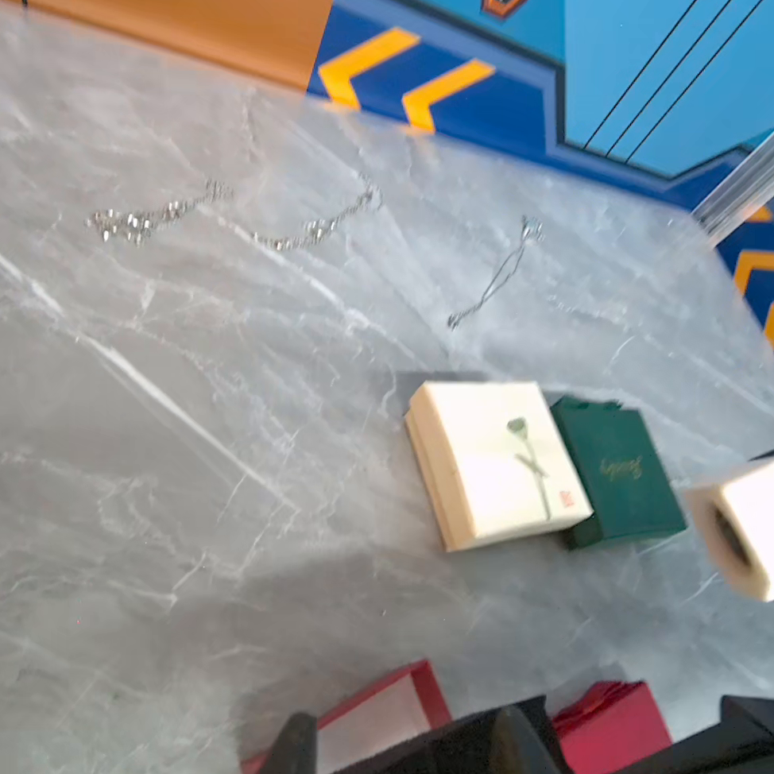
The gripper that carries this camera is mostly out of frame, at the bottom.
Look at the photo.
Question: the depth at the green box near column 624, row 478? Use m. Just the number.
Answer: 0.347

Question: Where's the green box near column 624, row 478 relative to the claw, left or right?
Answer: right

